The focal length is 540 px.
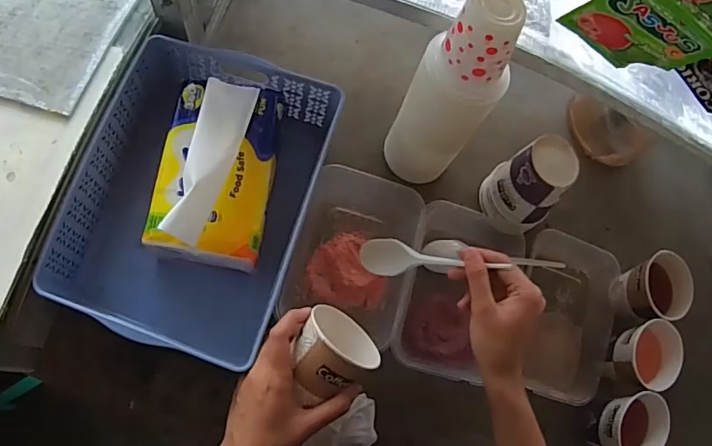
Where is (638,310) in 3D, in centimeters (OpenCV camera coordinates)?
(31.8, 9.2, 53.2)

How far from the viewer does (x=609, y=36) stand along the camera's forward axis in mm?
286

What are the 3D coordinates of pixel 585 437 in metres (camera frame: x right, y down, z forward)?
(0.276, 0.243, 0.551)

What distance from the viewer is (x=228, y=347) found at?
19.17 inches

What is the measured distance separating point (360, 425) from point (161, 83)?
402 mm

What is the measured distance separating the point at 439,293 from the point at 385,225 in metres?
0.09

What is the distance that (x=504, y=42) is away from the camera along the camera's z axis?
0.36m

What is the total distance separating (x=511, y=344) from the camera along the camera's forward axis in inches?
16.44

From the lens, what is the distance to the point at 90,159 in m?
0.45

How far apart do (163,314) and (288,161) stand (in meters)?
0.22

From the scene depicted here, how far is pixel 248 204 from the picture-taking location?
0.48 m

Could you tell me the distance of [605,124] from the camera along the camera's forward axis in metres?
0.61

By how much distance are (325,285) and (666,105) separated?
1.288ft

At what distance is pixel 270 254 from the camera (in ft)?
1.79

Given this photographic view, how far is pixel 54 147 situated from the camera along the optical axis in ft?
1.42

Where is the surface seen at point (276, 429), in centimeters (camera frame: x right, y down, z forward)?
(-5.9, 16.0, 39.4)
